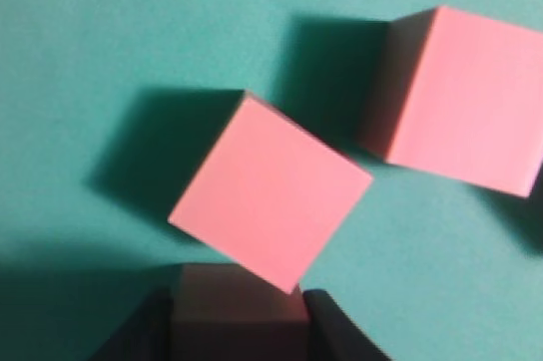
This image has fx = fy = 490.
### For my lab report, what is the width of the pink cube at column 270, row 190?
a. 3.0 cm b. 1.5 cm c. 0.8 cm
a

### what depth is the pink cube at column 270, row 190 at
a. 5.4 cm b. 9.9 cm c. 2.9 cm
b

